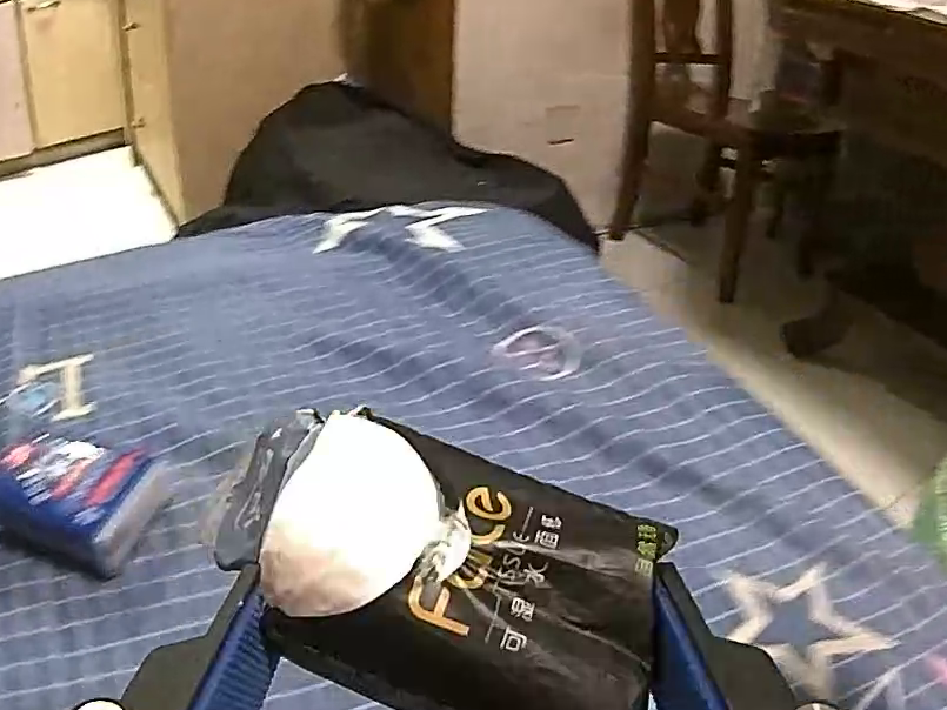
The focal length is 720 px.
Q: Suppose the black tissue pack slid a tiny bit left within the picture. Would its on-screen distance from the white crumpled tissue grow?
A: no
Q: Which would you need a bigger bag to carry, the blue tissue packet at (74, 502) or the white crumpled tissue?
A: the blue tissue packet
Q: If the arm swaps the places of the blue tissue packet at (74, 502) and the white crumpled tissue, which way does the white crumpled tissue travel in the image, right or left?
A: left
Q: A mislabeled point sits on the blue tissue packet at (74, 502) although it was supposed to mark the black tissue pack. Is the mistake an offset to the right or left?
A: left
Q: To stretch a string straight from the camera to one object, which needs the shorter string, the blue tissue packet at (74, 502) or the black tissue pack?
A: the black tissue pack
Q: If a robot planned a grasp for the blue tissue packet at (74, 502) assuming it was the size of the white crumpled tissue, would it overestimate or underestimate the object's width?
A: underestimate
